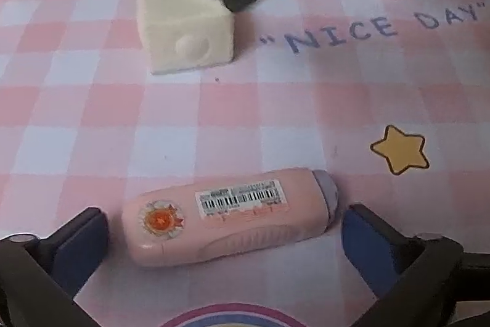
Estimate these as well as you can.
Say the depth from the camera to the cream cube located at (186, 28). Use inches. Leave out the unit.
8.1
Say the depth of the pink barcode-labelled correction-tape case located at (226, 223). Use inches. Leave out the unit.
5.7
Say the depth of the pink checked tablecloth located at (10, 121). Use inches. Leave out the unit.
7.8
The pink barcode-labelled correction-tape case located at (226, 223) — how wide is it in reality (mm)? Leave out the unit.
27
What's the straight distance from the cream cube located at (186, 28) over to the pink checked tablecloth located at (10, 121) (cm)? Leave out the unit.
9.3
